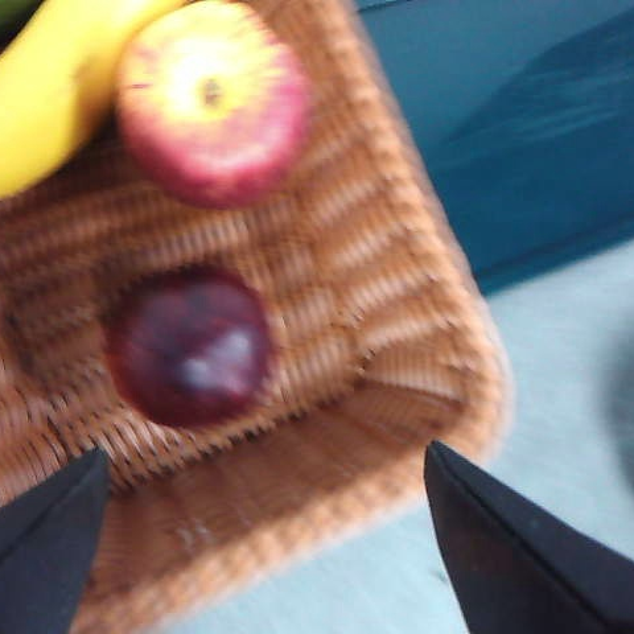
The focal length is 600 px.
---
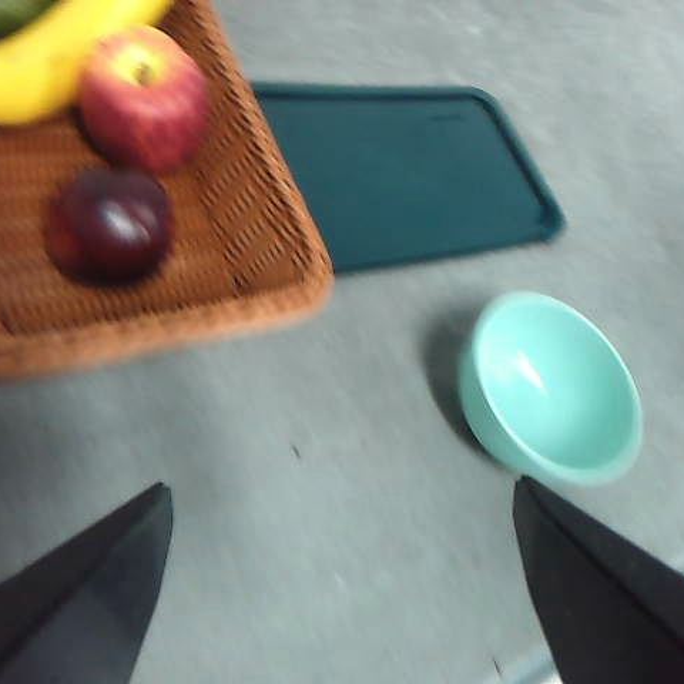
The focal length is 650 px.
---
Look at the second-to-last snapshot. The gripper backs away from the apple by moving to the right.
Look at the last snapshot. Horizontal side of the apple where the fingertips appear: right
